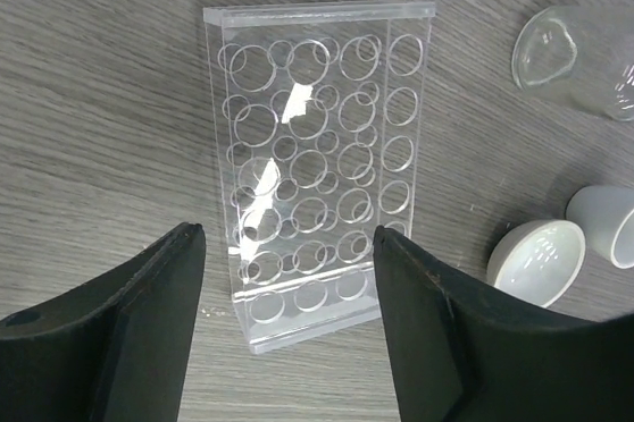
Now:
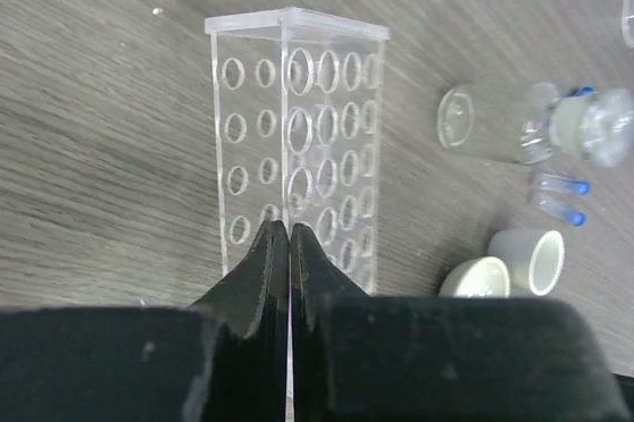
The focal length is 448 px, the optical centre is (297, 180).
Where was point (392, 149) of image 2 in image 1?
[445, 91]
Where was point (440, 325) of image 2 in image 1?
on the gripper
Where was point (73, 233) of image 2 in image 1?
[69, 183]
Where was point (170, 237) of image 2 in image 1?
[171, 188]
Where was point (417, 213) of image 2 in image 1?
[473, 165]
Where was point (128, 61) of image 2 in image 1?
[108, 4]
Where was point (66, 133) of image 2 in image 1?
[49, 85]
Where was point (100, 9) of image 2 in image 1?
out of view
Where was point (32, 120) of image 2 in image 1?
[12, 74]
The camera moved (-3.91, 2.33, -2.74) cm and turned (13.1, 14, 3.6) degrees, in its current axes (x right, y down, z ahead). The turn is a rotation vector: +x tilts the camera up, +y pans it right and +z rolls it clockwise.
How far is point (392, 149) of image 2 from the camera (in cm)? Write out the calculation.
In image 1: (445, 91)
Lens distortion: small
Without the rotation = (445, 91) rotated by (-13.1, -14, -3.6) degrees = (326, 192)
Parallax in x = 326 − 392 = -66 px
Pixels from centre = 326 − 297 = 29 px
Depth = (focal length × move right − pixels from centre × move ahead) / parallax = (448 × (-3.91) − 29 × (-2.74)) / (-66) = (-1751.68 − (-79.46)) / (-66) = -1672.22 / (-66) = 25.3 cm
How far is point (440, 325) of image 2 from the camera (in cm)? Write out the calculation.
In image 1: it moves with the camera, so can't triangulate
Depth ≈ 3.4 cm
